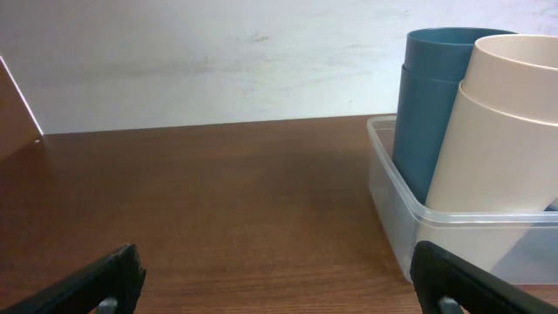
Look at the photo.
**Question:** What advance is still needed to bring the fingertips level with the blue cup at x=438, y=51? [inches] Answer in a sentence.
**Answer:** Depth-wise, along the approach, the blue cup at x=438, y=51 lies in front of the fingers by 7.1 inches.

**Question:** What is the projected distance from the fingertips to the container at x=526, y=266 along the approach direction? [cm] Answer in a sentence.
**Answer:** In the pointing direction, the distance still to close between the jaws and the container at x=526, y=266 is 10.3 centimeters.

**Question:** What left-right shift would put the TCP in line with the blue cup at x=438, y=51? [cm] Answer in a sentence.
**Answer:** To be in line with the blue cup at x=438, y=51, the fingertips should slide 13.5 centimeters right.

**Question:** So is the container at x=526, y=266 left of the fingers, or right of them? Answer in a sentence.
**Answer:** To grasp the container at x=526, y=266, the jaws have to slide right.

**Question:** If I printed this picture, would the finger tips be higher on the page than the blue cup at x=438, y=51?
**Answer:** No.

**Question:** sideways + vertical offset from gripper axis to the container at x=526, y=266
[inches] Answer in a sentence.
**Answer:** The in-plane displacement from the gripper axis to the container at x=526, y=266 amounts to 8.3 inches right and 4.6 inches down.

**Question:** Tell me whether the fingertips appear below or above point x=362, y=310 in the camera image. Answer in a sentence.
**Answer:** In the camera image, the fingertips are above point x=362, y=310.

